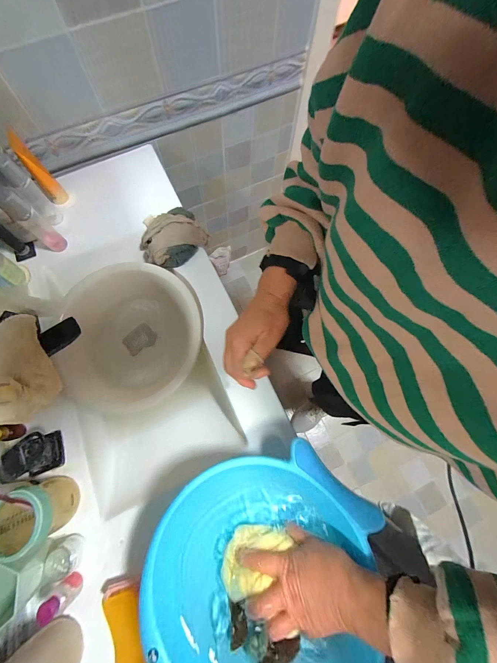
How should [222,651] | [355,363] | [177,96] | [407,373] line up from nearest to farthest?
[407,373], [355,363], [222,651], [177,96]

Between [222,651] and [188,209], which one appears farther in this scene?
[188,209]

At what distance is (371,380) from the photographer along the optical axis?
0.320m

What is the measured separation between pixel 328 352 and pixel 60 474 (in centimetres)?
48.3

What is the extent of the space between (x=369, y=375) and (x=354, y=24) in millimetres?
317

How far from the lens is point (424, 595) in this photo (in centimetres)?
29.7

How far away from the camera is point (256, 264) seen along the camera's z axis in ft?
4.909

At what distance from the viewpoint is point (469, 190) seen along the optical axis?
160mm

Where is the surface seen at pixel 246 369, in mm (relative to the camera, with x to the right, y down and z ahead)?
(-5, 43, 332)

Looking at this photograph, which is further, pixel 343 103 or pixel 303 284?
pixel 303 284

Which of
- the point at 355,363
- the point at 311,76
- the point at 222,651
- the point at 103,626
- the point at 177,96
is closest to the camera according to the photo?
the point at 355,363

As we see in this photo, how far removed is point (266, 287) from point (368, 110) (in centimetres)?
21.4

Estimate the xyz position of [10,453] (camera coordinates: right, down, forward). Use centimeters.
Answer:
(-36.9, 18.4, 40.8)

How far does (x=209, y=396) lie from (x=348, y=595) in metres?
0.319

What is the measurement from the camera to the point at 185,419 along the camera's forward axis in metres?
0.519

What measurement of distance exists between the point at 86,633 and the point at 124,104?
973mm

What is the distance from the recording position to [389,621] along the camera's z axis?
0.293 metres

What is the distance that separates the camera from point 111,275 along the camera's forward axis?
54.9cm

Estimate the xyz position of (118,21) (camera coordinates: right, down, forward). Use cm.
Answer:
(-24.9, -59.2, 44.8)

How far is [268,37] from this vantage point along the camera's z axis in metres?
0.618

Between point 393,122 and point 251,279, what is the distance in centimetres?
128.2

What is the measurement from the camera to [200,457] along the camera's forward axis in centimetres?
48.6

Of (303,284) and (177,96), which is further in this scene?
(177,96)
